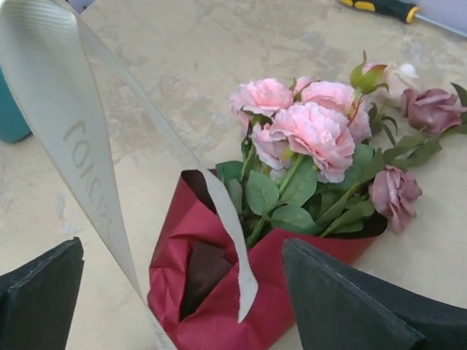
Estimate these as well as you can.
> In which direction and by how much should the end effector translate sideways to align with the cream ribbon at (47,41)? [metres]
Left by 0.031 m
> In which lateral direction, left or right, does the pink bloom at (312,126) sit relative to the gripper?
Right
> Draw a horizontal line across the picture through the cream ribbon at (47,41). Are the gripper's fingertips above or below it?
Below
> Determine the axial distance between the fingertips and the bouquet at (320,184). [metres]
Approximately 0.156 m
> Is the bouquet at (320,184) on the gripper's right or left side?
Right
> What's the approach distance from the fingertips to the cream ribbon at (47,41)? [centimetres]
Approximately 0.5 cm
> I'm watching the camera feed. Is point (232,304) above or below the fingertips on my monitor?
Below
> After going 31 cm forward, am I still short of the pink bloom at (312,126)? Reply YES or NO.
NO
